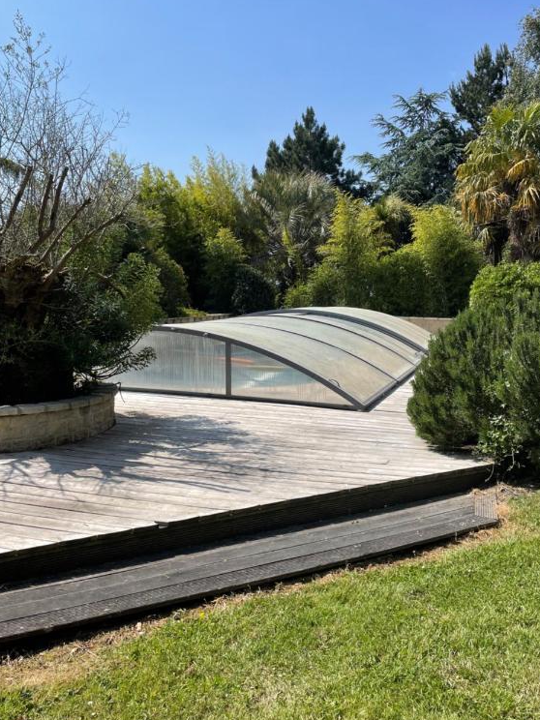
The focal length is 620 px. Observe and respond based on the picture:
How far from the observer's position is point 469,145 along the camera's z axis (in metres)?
16.9

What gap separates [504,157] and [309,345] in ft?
31.7

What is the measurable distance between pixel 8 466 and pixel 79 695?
3068 millimetres

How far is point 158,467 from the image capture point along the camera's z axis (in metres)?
5.03

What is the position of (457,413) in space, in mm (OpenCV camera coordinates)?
(1595, 457, 5302)

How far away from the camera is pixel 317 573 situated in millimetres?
3481

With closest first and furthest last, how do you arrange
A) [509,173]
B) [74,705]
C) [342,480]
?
[74,705] < [342,480] < [509,173]

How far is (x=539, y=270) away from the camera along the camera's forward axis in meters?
11.2

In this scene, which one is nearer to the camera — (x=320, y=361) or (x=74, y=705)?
(x=74, y=705)

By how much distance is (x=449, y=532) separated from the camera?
395 centimetres

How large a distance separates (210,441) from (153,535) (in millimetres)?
2339

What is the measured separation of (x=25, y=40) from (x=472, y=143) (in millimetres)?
12646

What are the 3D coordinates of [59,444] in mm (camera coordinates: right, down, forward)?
(-1971, 792, 5882)

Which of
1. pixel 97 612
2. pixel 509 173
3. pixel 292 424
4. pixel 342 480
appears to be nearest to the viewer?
pixel 97 612

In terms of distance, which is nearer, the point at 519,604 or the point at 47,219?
the point at 519,604

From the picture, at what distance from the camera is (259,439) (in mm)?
6059

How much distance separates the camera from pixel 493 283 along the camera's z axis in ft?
37.0

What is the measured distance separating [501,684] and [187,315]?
17.1 meters

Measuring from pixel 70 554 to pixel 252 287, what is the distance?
60.4ft

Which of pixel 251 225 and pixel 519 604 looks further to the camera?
pixel 251 225

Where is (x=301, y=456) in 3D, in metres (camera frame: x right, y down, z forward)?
(0.27, 0.83, 5.37)

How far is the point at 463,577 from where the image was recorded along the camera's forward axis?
10.9 ft

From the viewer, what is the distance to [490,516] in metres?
4.21
